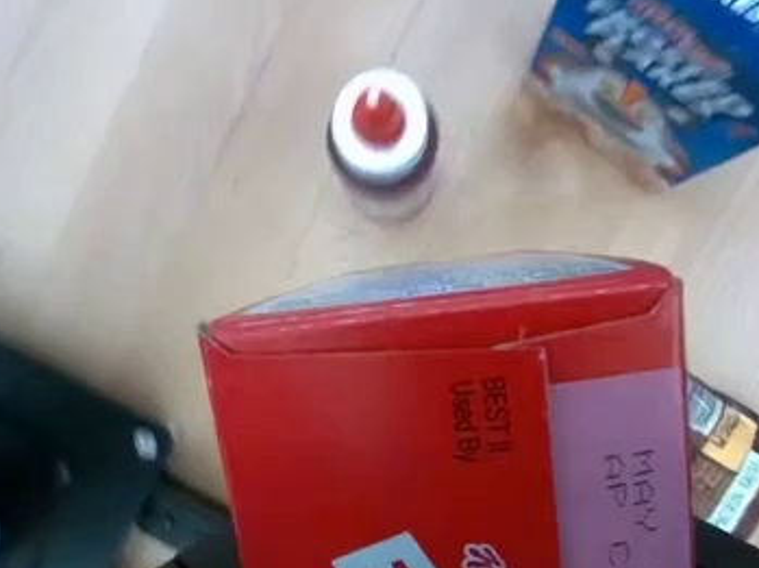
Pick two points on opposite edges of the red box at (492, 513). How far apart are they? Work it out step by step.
Physical span: about 4.2 cm
Edge pixels: (235, 526), (685, 505)
Span in pixels = sqrt((685 - 235)^2 + (526 - 505)^2) = 450 px
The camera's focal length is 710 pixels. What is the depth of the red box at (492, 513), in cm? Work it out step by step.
Distance from the camera = focal length * physical span / span in pixels = 710 * 4.2 / 450 = 6.6 cm
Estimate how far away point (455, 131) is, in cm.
29.0
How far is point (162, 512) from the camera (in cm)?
28.9
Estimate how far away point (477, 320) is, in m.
0.063
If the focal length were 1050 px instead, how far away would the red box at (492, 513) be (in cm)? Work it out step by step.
Distance from the camera = focal length * physical span / span in pixels = 1050 * 4.2 / 450 = 9.8 cm
